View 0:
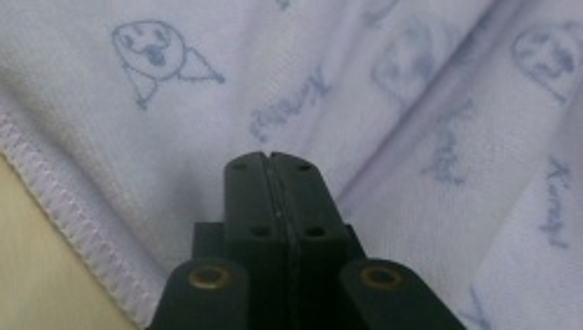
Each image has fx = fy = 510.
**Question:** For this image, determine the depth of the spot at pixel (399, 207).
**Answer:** Close to 5.1 in.

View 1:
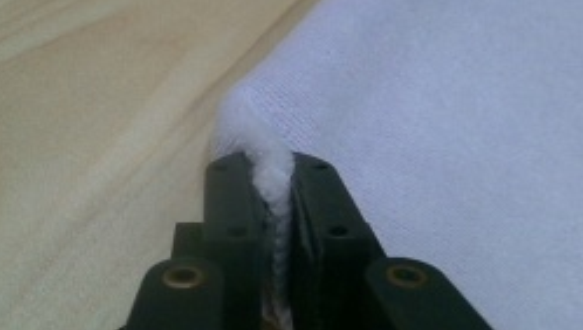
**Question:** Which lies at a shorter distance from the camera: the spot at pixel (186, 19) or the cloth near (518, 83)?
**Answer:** The spot at pixel (186, 19) is closest.

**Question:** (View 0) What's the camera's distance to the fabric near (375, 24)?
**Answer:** 6.5 in, roughly.

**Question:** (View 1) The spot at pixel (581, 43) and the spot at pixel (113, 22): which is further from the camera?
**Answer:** The spot at pixel (581, 43) is more distant.

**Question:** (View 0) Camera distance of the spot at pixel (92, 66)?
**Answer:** Looks like 4.9 in.

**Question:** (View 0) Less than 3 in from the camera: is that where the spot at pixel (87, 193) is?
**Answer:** no

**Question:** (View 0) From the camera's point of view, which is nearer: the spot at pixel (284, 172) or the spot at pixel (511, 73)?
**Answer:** Looks like the spot at pixel (284, 172).

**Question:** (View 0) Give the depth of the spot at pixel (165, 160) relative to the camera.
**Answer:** The depth is 4.6 in.

